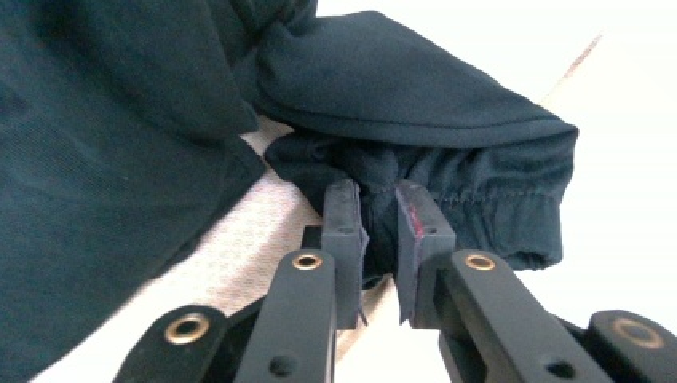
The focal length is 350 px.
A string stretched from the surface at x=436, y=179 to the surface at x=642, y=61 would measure 12.6 centimeters.
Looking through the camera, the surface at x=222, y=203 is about 11.6 centimeters away.
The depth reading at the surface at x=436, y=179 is 10.6 centimeters.
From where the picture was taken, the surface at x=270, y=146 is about 10.6 centimeters away.
